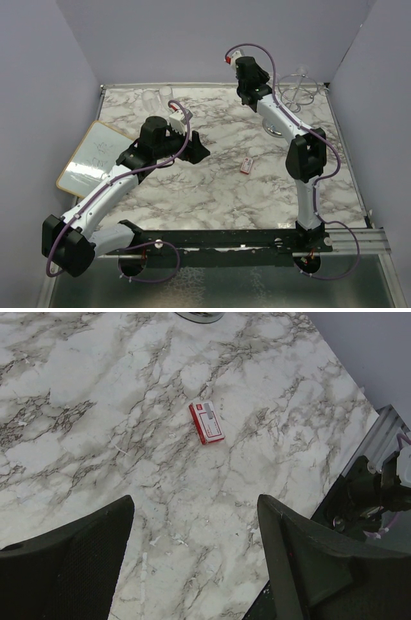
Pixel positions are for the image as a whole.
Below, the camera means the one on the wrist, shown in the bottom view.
Prompt: How far does the small red-and-white card at pixel (207, 422) extend at its longest? [mm]
Response: Approximately 70 mm.

Prompt: what is distance of the small red-and-white card at pixel (207, 422) to the camera
[mm]
Response: Approximately 403 mm.

